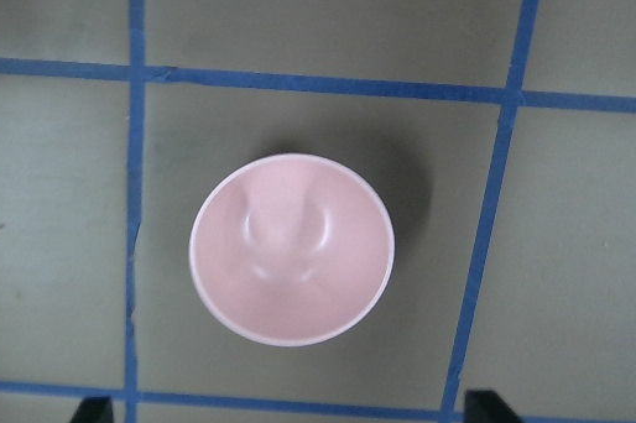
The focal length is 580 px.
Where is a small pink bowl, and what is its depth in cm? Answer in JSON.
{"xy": [293, 234], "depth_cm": 39.0}
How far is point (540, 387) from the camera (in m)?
0.422
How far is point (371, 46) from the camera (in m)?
0.352
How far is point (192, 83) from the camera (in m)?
0.363
